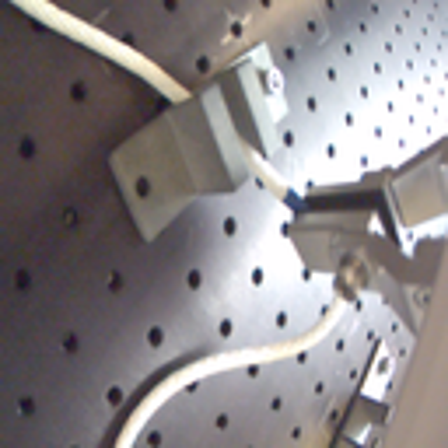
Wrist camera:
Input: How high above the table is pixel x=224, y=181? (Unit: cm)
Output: 2.5 cm
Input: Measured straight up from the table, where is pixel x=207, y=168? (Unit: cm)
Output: 1.7 cm
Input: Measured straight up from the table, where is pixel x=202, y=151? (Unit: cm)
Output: 1.8 cm
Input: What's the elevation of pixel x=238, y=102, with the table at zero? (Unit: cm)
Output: 2.2 cm
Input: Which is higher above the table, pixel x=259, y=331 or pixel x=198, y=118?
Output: pixel x=198, y=118
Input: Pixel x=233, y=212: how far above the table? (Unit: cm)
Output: 0.0 cm
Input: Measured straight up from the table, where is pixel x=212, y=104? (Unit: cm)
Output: 2.9 cm
